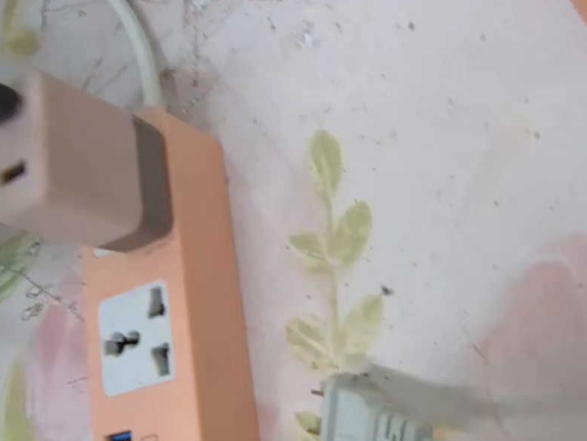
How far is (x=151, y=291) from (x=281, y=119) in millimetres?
82

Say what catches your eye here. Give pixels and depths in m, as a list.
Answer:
- grey two-pin plug [364,429]: 0.148 m
- peach power strip [216,368]: 0.184 m
- pink adapter [68,174]: 0.166 m

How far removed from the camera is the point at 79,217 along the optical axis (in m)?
0.171

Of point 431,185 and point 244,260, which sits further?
point 244,260

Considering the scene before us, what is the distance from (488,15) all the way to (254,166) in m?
0.105

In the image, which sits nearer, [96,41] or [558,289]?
[558,289]

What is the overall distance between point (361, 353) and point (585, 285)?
7.8cm

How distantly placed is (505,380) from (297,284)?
85mm

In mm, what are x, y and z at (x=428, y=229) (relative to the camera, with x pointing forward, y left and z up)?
(172, -48, -3)

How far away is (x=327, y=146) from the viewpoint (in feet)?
0.667

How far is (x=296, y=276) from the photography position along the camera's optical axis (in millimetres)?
198

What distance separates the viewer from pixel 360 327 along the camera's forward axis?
0.178 m

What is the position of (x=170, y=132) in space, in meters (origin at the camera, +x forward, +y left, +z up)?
(0.208, 0.044, 0.029)

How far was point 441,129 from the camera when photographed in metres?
0.178

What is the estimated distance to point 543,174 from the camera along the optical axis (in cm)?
15.5

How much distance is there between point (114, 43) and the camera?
0.940 ft

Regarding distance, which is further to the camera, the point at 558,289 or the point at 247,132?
the point at 247,132

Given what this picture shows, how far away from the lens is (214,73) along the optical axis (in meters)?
0.245
